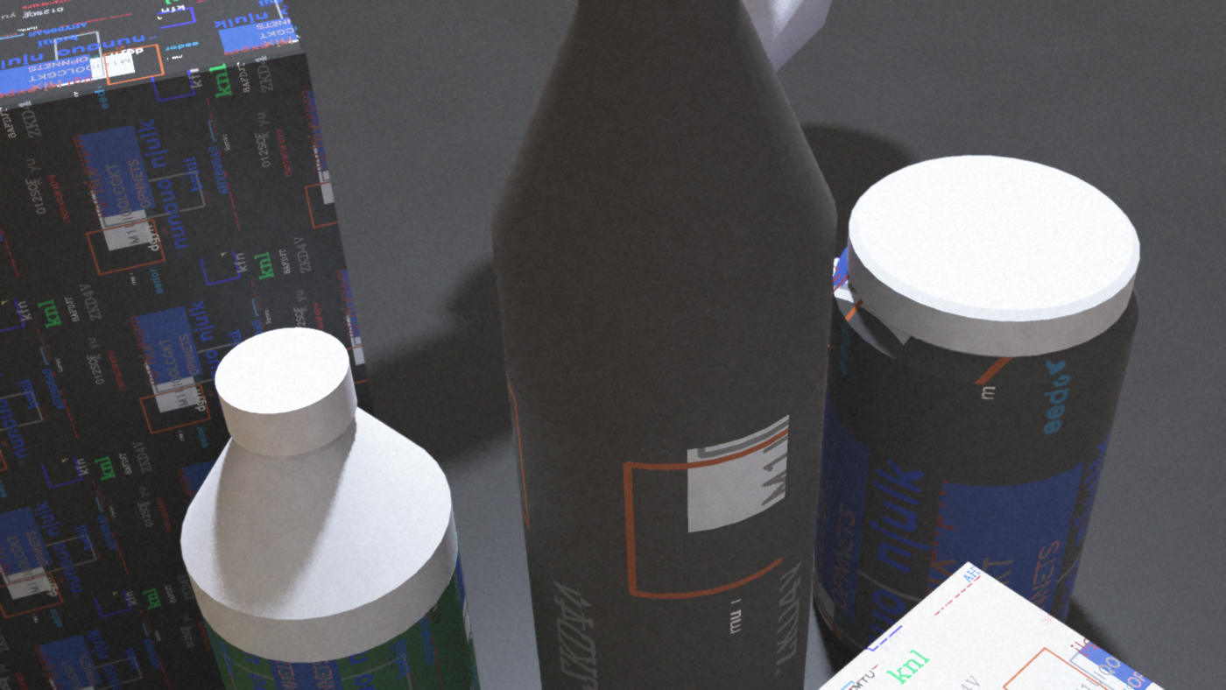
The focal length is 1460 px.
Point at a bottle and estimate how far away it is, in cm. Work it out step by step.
Pixel: (323, 535)
Edges: (182, 539), (450, 498)
Apparent span = √((450 − 182)² + (539 − 498)²) = 271 px
Real span ≈ 6.5 cm
Depth = focal length × real span ÷ apparent span = 1460 × 6.5 ÷ 271 = 35.0 cm
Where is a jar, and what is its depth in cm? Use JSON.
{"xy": [968, 386], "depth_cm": 36.4}
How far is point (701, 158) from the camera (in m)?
0.283
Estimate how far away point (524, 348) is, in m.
0.316
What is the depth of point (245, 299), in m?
0.372
